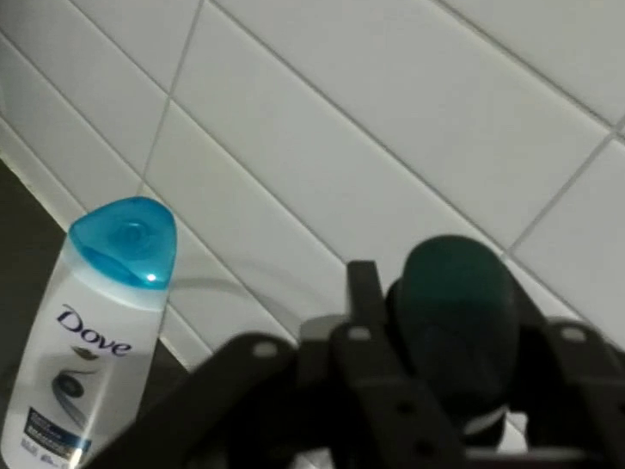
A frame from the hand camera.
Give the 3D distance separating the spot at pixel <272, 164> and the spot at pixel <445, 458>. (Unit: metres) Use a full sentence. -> The Euclidean distance from the spot at pixel <272, 164> to the spot at pixel <445, 458> measures 0.316 meters.
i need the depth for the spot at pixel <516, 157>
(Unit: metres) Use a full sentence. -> From the look of it, the spot at pixel <516, 157> is 0.291 meters from the camera.
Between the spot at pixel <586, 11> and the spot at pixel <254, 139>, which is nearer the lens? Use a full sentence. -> Depth-wise, of the spot at pixel <254, 139> and the spot at pixel <586, 11>, the nearer is the spot at pixel <586, 11>.
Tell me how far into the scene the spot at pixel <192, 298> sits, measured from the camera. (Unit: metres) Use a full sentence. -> The spot at pixel <192, 298> is at a depth of 0.480 meters.
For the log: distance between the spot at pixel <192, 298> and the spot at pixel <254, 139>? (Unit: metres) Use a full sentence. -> The distance from the spot at pixel <192, 298> to the spot at pixel <254, 139> is 0.150 meters.
